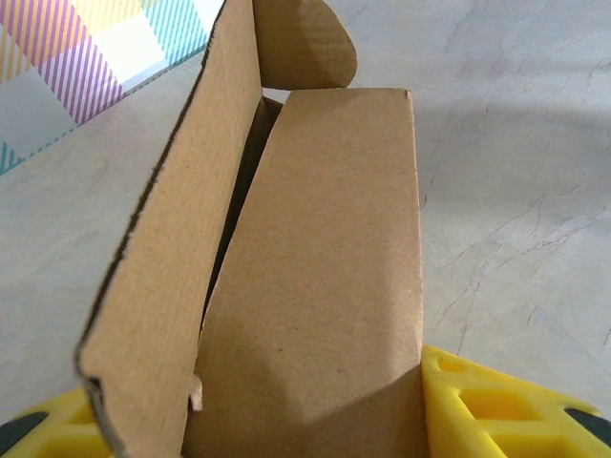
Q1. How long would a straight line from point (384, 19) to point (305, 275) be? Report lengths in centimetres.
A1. 58.6 cm

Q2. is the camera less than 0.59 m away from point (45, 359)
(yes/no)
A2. yes

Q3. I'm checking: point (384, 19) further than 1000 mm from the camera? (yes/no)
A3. no

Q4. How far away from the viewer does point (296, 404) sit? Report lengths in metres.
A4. 0.070 m

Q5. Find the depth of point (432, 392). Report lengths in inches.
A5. 2.7 in

